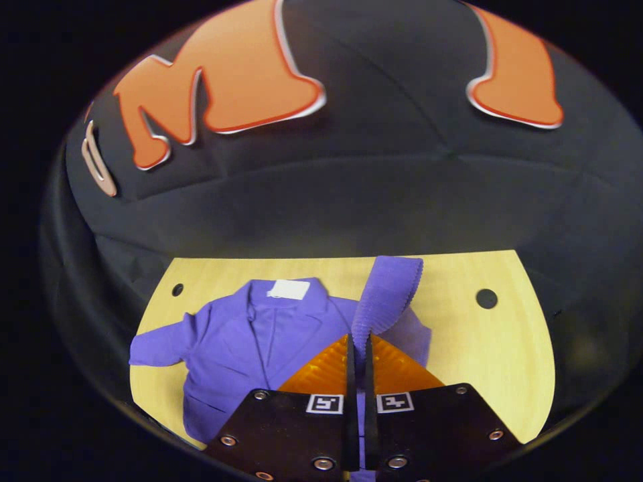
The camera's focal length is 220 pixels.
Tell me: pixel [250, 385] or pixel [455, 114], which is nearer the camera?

Pixel [455, 114]

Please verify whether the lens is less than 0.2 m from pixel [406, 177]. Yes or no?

No

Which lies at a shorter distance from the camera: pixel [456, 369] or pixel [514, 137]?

Pixel [514, 137]

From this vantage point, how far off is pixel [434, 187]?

0.265 m

